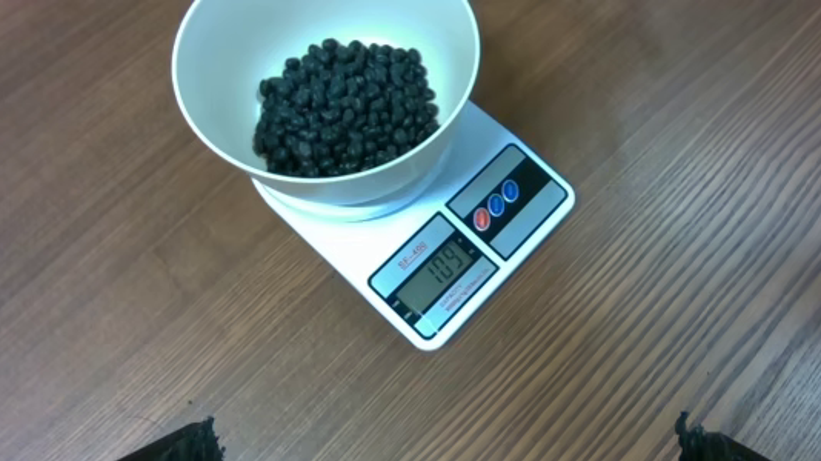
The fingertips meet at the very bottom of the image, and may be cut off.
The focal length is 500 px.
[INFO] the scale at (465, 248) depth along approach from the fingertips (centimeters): 23
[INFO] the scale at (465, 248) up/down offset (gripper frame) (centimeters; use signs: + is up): -5
